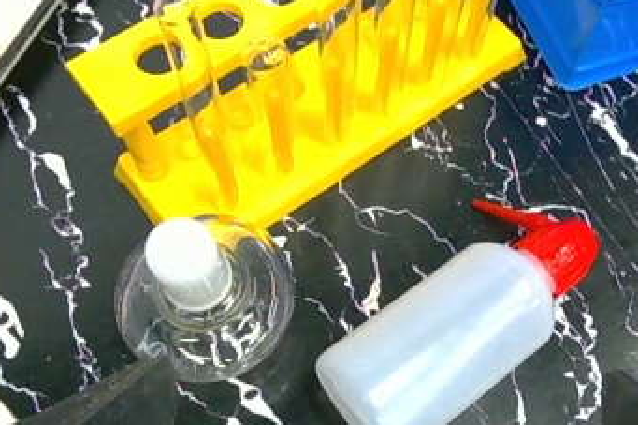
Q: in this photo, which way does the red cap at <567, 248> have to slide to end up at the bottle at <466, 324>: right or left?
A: Left.
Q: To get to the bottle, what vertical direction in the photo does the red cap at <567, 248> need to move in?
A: Down.
